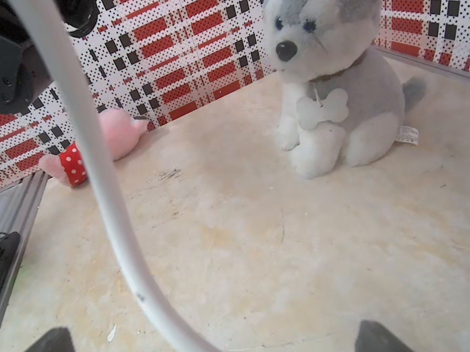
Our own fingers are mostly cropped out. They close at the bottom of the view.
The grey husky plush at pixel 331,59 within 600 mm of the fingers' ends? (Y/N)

Y

